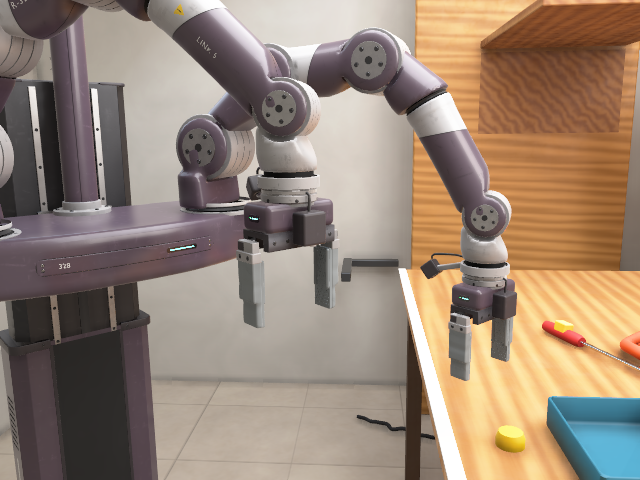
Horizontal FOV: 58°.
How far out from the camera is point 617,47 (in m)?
2.195

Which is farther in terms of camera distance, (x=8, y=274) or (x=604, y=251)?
(x=604, y=251)

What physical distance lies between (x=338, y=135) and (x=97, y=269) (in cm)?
196.6

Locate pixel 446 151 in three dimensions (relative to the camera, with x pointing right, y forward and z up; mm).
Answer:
(176, 799, 123)

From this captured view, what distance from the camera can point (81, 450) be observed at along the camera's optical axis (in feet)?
3.442

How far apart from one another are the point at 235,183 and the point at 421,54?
58.65 inches

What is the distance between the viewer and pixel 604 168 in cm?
228.4

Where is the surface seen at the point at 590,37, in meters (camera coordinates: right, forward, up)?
(0.932, 1.978, 0.698)

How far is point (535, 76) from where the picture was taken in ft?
7.341

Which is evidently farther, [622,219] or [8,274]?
[622,219]

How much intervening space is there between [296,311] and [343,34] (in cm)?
130.6

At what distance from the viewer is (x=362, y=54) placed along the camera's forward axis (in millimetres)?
804

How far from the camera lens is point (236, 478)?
210.2 centimetres

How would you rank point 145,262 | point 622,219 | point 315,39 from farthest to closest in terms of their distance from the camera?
point 315,39
point 622,219
point 145,262

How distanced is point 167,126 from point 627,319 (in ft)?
6.795

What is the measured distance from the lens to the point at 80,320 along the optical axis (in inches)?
40.04

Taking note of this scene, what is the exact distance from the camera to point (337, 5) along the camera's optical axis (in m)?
2.522

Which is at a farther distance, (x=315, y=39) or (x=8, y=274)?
(x=315, y=39)

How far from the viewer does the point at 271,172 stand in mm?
620

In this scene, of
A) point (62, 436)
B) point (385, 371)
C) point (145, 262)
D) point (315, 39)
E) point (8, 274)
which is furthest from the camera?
point (385, 371)

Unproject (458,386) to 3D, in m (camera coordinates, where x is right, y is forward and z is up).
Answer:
(0.258, 1.069, -0.273)

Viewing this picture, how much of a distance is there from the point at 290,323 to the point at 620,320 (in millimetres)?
1675

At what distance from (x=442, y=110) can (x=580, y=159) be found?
1729 millimetres
